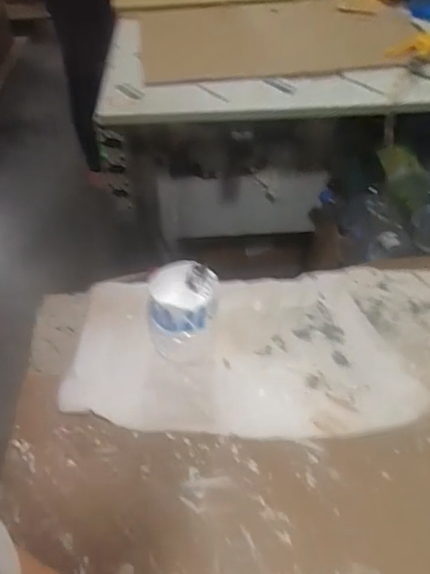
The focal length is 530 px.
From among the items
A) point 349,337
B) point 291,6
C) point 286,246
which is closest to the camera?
point 349,337

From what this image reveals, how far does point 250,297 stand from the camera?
60.3cm

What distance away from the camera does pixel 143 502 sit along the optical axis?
1.402 ft

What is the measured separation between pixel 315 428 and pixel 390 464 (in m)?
0.068

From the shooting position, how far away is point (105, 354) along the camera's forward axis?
0.537m

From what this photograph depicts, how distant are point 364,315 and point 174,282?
0.218m

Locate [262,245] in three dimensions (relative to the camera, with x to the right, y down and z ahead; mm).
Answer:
(163, -141, 1859)

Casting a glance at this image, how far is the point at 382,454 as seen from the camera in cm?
46.8

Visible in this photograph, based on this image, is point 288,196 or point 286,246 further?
point 286,246

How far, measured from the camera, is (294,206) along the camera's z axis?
153.9 cm

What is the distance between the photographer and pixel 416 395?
0.506m

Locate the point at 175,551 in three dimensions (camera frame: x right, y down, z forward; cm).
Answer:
(-3.1, 20.4, 40.0)

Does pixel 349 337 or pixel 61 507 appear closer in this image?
pixel 61 507

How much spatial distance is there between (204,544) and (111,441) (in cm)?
12.4

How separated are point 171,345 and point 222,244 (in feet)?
4.541

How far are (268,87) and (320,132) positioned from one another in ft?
1.370

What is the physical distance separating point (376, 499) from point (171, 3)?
1.470m

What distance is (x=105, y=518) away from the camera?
417 mm

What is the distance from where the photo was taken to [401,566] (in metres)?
0.396

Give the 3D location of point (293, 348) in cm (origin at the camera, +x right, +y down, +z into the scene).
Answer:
(8.2, 6.5, 55.9)

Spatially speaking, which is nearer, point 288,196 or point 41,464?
point 41,464

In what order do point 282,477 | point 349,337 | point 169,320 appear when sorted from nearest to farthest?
1. point 282,477
2. point 169,320
3. point 349,337

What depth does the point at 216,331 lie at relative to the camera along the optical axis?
56.7 cm
